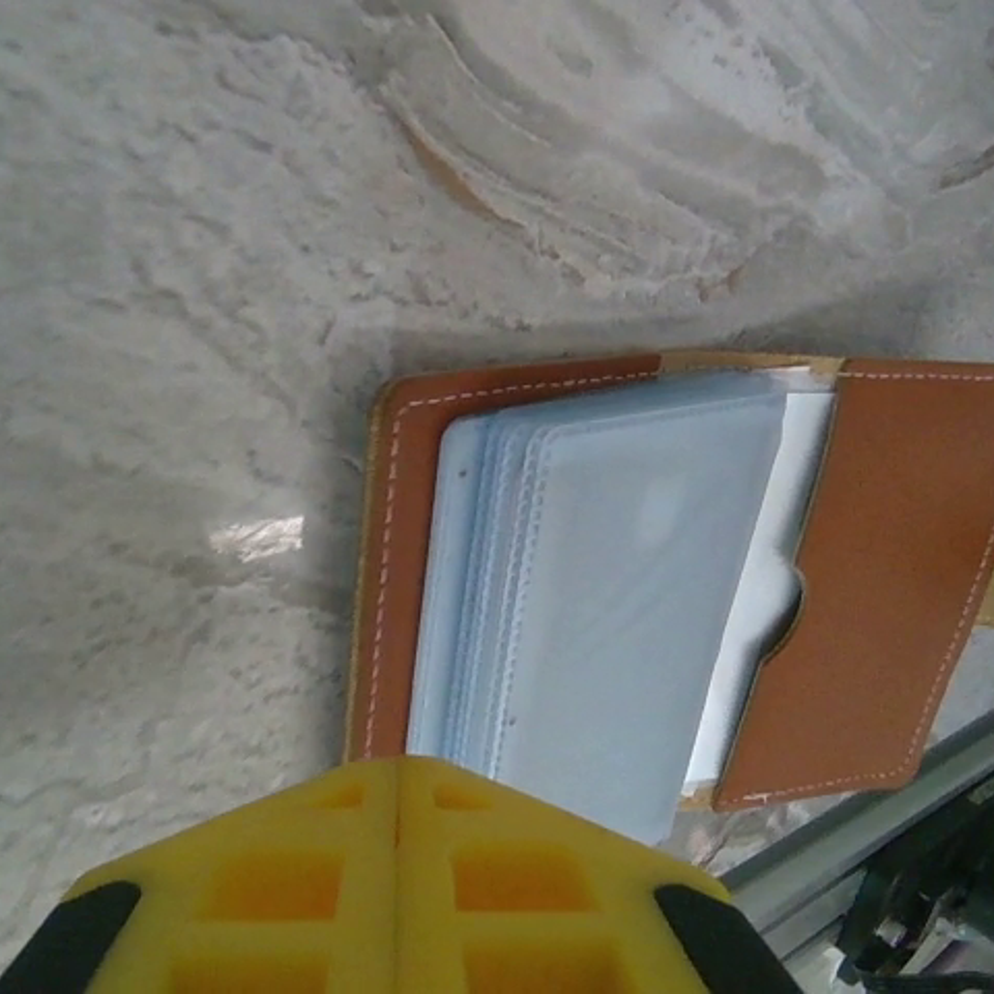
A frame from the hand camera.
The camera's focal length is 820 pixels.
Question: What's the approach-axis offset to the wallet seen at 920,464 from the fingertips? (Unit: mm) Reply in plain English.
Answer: The wallet seen at 920,464: 79 mm.

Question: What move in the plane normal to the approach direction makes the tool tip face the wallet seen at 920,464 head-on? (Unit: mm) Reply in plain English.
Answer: 104 mm to the right and 9 mm up should do it.

